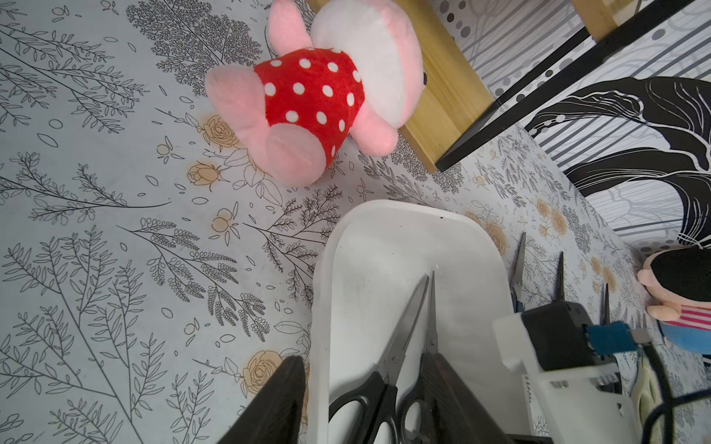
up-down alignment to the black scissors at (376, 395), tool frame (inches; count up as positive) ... -4.4
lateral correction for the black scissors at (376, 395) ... right
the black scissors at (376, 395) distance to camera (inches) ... 7.7
